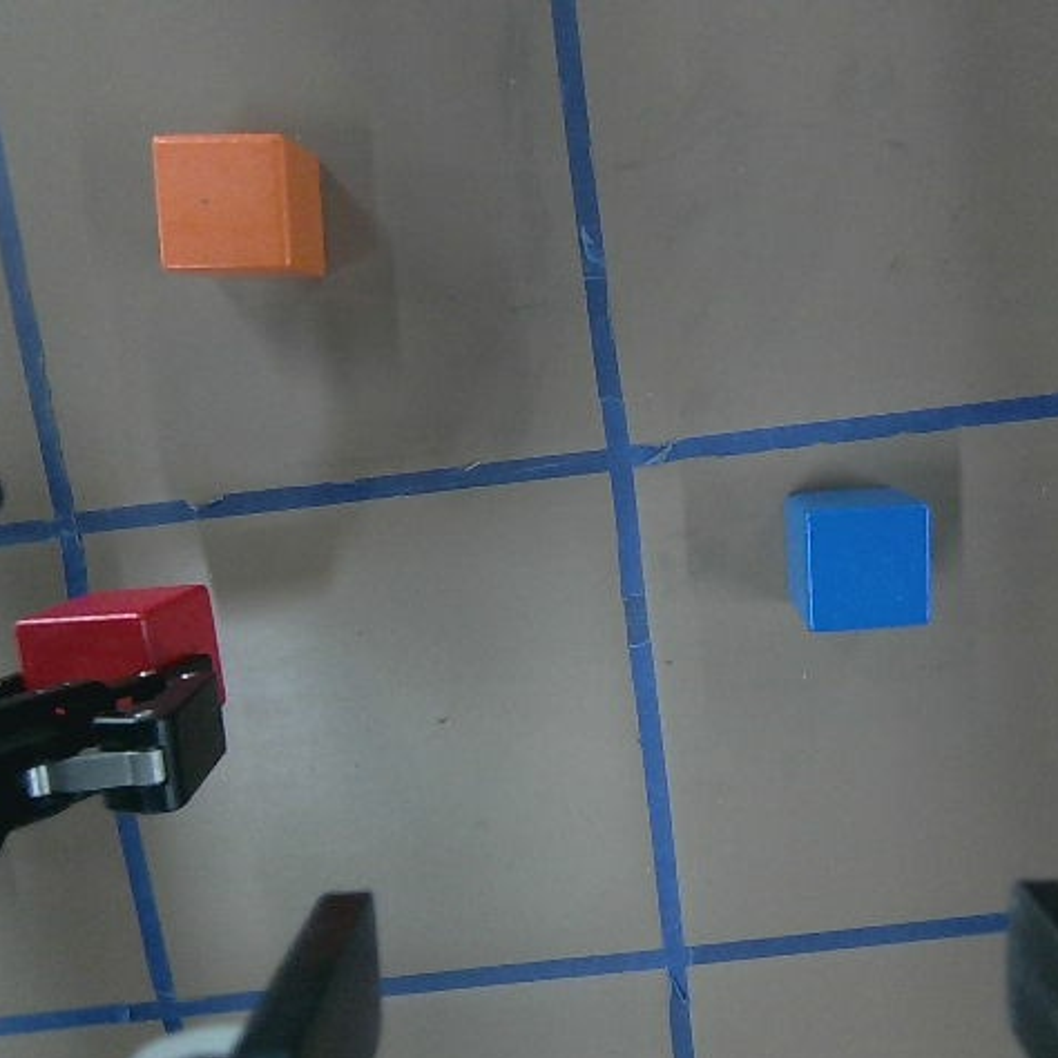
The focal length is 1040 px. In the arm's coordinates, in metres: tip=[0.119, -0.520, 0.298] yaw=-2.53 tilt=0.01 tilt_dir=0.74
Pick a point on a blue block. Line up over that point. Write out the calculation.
Blue block: at (860, 545)
Spot straight below the gripper: (644, 589)
Gap right in the image ≈ 0.083 m
Gap up in the image ≈ 0.025 m
Image right, in the arm's axes = (cos(yaw), sin(yaw)) = (cos(-2.53), sin(-2.53)) = (-0.819, -0.574)
Image up, in the arm's axes = (-sin(yaw), cos(yaw)) = (0.574, -0.819)
Move = gap right · image right + gap up · image up = 0.083 · (-0.819, -0.574) + 0.025 · (0.574, -0.819) = (-0.054, -0.068) m
Target = tip + move = (0.119, -0.520) + (-0.054, -0.068) = (0.065, -0.588) m
Length of the move = √((-0.054)² + (-0.068)²) = 0.087 m
Lined up to begin with (within 0.02 m)? 0.087 ≥ 0.02, so no
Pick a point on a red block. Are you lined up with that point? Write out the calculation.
Red block: at (106, 635)
Spot straight below the gripper: (644, 589)
Gap right in the image ≈ -0.190 m
Gap up in the image ≈ 0.005 m (as if seen from straight overhead; perspective puts the point's pixel below the landing spot)
Image right, in the arm's axes = (cos(yaw), sin(yaw)) = (cos(-2.53), sin(-2.53)) = (-0.819, -0.574)
Image up, in the arm's axes = (-sin(yaw), cos(yaw)) = (0.574, -0.819)
Move = gap right · image right + gap up · image up = -0.190 · (-0.819, -0.574) + 0.005 · (0.574, -0.819) = (0.158, 0.105) m
Target = tip + move = (0.119, -0.520) + (0.158, 0.105) = (0.277, -0.415) m
Length of the move = √(0.158² + 0.105²) = 0.190 m
Lined up (within 0.02 m)? 0.190 ≥ 0.02, so no
